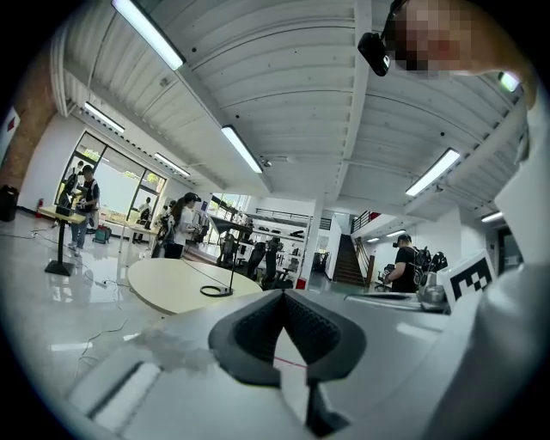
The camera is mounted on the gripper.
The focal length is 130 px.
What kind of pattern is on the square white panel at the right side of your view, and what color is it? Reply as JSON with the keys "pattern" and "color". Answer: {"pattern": "blocky square marker", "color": "black"}
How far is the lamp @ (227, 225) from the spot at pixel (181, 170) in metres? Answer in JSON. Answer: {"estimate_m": 3.05}
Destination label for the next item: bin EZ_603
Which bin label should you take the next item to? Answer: The next item should go to bin EZ_603.
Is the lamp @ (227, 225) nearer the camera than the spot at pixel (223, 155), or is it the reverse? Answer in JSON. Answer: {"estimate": "lamp @ (227, 225)"}
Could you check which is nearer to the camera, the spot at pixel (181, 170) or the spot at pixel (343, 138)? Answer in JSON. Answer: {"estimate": "spot at pixel (343, 138)"}
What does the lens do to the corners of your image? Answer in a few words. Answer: Darkens them in a round vignette
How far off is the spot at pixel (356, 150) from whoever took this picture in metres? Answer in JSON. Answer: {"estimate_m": 1.48}
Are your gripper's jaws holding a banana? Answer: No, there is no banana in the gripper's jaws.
